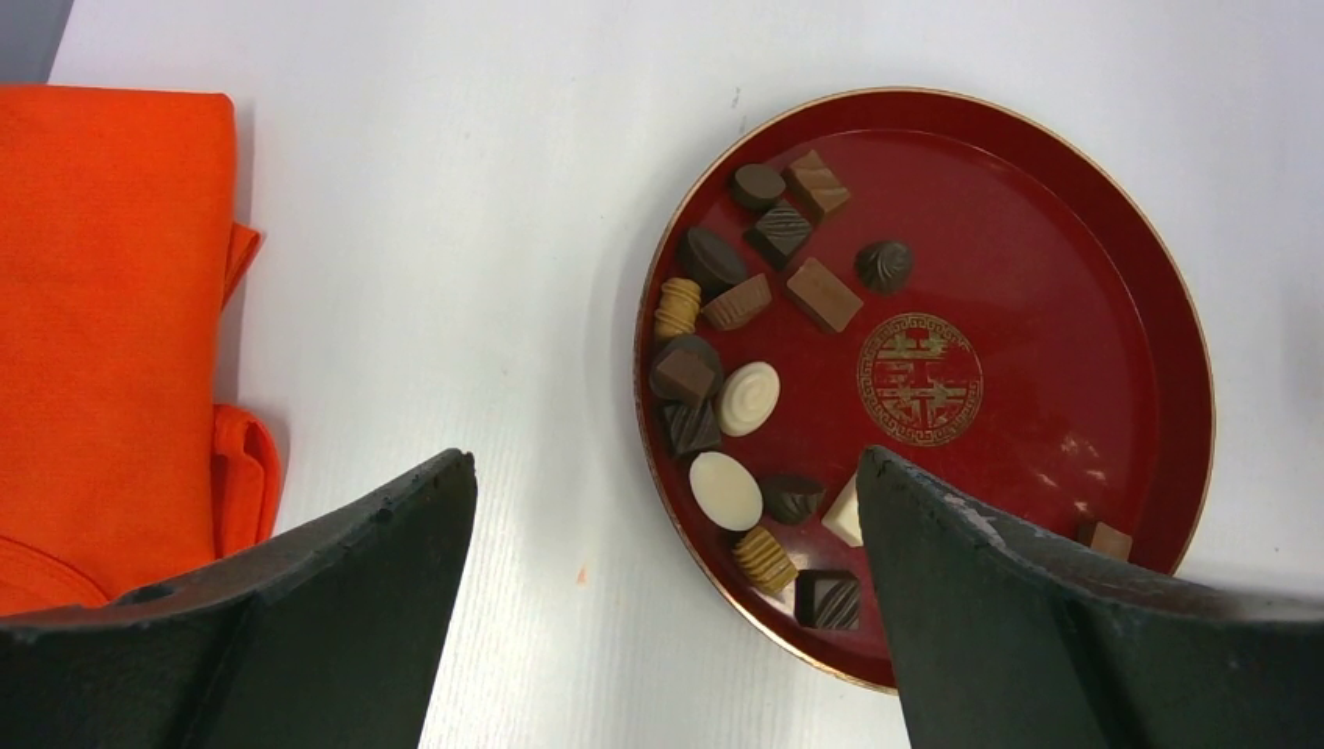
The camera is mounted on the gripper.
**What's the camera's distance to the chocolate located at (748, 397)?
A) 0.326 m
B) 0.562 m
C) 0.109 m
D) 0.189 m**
A) 0.326 m

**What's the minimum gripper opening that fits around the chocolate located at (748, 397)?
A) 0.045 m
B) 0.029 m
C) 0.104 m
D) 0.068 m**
B) 0.029 m

